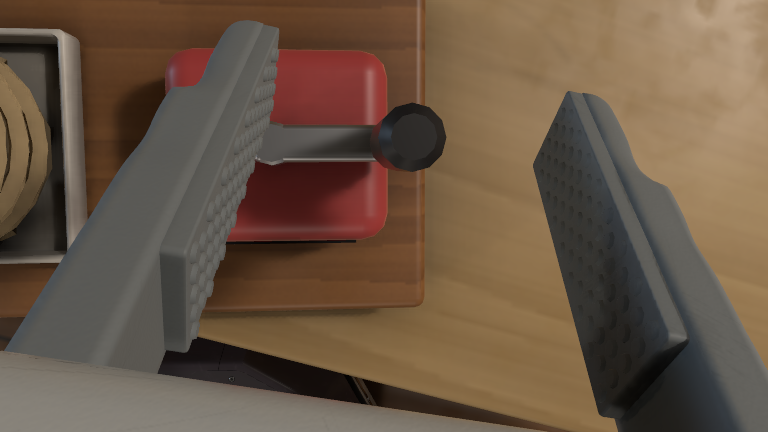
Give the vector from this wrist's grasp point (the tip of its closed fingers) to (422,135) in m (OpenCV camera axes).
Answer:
(0.002, 0.011, 0.008)

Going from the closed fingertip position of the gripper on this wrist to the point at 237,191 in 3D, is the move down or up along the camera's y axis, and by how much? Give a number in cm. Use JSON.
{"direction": "down", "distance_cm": 2.7}

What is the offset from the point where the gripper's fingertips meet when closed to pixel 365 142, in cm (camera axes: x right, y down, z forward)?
(-1.4, 0.8, 4.7)

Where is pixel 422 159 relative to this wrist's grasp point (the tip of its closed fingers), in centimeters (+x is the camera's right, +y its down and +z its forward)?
(0.2, 1.7, 0.9)

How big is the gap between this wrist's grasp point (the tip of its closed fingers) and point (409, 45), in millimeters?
113

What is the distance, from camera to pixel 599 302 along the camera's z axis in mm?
101

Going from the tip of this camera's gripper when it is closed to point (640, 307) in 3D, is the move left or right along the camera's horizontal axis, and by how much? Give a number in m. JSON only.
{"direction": "right", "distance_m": 0.031}

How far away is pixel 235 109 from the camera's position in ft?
0.33

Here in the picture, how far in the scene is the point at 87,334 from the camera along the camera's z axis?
0.06 metres

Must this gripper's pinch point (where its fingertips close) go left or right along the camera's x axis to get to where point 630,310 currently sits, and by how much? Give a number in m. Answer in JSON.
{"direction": "right", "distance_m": 0.031}

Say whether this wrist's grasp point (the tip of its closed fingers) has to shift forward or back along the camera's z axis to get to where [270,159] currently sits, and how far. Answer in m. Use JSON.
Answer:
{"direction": "forward", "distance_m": 0.045}

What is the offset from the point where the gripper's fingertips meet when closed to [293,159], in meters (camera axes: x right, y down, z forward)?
(-0.037, 0.013, 0.046)

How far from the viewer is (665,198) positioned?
0.11 meters

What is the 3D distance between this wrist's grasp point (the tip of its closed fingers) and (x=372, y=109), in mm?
68

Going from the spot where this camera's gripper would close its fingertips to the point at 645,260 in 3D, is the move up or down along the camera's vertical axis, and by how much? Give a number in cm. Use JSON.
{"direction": "down", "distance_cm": 3.8}

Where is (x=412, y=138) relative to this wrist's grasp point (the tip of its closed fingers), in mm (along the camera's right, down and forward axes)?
(0, 11, 8)

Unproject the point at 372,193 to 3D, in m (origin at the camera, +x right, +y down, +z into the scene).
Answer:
(-0.004, -0.008, 0.212)

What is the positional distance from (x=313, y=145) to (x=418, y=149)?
1.92 inches
